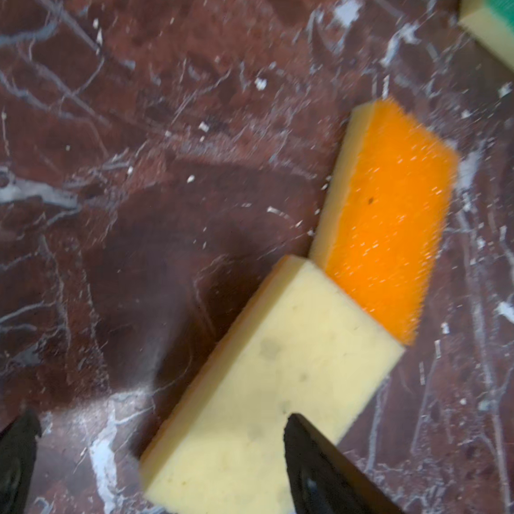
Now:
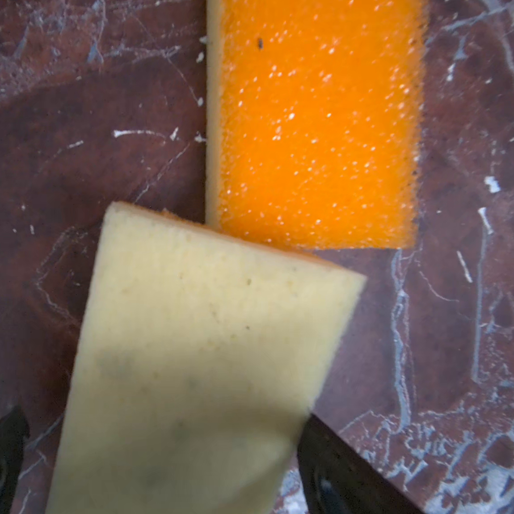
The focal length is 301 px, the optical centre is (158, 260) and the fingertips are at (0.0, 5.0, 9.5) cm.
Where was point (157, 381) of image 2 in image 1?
[287, 369]
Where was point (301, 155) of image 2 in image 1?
[373, 269]
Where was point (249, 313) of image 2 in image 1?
[348, 346]
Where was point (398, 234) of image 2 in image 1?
[406, 335]
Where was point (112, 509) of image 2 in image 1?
[225, 447]
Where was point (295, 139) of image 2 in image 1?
[372, 259]
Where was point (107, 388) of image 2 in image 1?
[259, 363]
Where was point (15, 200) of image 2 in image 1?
[201, 223]
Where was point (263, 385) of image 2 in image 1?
[338, 393]
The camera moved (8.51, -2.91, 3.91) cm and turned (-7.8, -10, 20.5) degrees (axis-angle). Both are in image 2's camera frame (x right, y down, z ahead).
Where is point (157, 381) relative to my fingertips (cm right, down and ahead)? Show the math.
Match in image 1: (287, 369)
Lens distortion: small
Without the rotation = (287, 369) rotated by (7.8, 10, -20.5) degrees = (375, 269)
Shift in x = 375 - 157 = 218 px
Pixels from centre = 375 - 158 = 217 px
Depth = (focal length * move right - pixels from centre * move ahead) / shift = (301 * 8.51 - 217 * 3.91) / 218 = (2561.51 - 848.47) / 218 = 1713.04 / 218 = 7.9 cm
Right of the camera ~ 0.0 cm
Down from the camera ~ 3.0 cm
Offset = (right, down, depth) - fingertips = (0.0, 3.0, 7.9) - (0.0, 5.0, 9.5) = (0.0, -2.0, -1.6) cm
Is that point where the fingertips would close? no
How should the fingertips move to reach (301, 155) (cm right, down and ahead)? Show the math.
Match in image 1: (373, 269)
Lens distortion: small
Without the rotation = (373, 269) rotated by (7.8, 10, -20.5) degrees = (450, 126)
Shift in x = 450 - 301 = 149 px
Pixels from centre = 450 - 158 = 292 px
Depth = (focal length * move right - pixels from centre * move ahead) / shift = (301 * 8.51 - 292 * 3.91) / 149 = (2561.51 - 1141.72) / 149 = 1419.79 / 149 = 9.5 cm
Right of the camera ~ 4.5 cm
Down from the camera ~ -3.1 cm
Offset = (right, down, depth) - fingertips = (4.5, -3.1, 9.5) - (0.0, 5.0, 9.5) = (4.5, -8.1, 0.0) cm
Is that point where the fingertips would close? no
